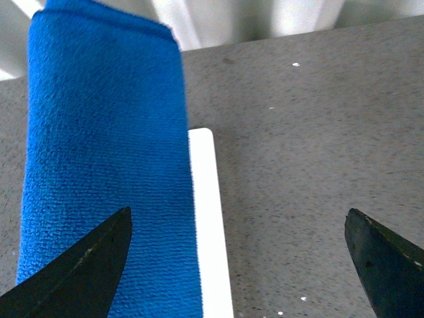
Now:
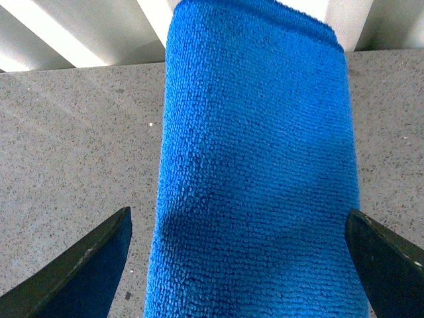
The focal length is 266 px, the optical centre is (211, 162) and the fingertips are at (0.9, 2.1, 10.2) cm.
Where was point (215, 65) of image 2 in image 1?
[60, 59]
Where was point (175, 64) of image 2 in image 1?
[31, 62]
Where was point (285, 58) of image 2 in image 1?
[122, 51]
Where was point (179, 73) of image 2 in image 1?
[33, 68]
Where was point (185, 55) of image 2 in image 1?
[37, 54]
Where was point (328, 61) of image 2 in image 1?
[162, 50]
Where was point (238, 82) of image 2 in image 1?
[80, 70]
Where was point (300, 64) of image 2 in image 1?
[136, 54]
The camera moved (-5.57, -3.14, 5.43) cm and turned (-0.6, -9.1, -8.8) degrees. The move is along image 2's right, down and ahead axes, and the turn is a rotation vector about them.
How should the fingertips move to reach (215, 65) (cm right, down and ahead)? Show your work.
Match in image 1: (60, 59)
Lens distortion: small
Without the rotation = (60, 59) rotated by (0.6, 9.1, 8.8) degrees = (127, 45)
Disparity in x = 127 - 215 = -88 px
Pixels from centre = 127 - 211 = -84 px
Depth = (focal length × move right - pixels from centre × move ahead) / disparity = (266 × (-5.57) - (-84) × 5.43) / (-88) = (-1481.62 - (-456.12)) / (-88) = -1025.5 / (-88) = 11.7 cm
Right of the camera = (x - centre x) × depth / focal length = (215 - 211) × 11.7 / 266 = 0.2 cm
Down from the camera = (y - centre y) × depth / focal length = (65 - 162) × 11.7 / 266 = -4.3 cm
From the fingertips = (right, down, depth) - fingertips = (0.2, -4.3, 11.7) - (0.9, 2.1, 10.2) = (-0.7, -6.4, 1.5) cm
Would the fingertips close on that exact spot? no
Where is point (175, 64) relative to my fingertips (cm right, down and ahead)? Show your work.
Match in image 1: (31, 62)
Lens distortion: small
Without the rotation = (31, 62) rotated by (0.6, 9.1, 8.8) degrees = (102, 46)
Disparity in x = 102 - 175 = -73 px
Pixels from centre = 102 - 211 = -109 px
Depth = (focal length × move right - pixels from centre × move ahead) / disparity = (266 × (-5.57) - (-109) × 5.43) / (-73) = (-1481.62 - (-591.87)) / (-73) = -889.75 / (-73) = 12.2 cm
Right of the camera = (x - centre x) × depth / focal length = (175 - 211) × 12.2 / 266 = -1.7 cm
Down from the camera = (y - centre y) × depth / focal length = (64 - 162) × 12.2 / 266 = -4.5 cm
From the fingertips = (right, down, depth) - fingertips = (-1.7, -4.5, 12.2) - (0.9, 2.1, 10.2) = (-2.6, -6.6, 2.0) cm
Would the fingertips close on that exact spot? no
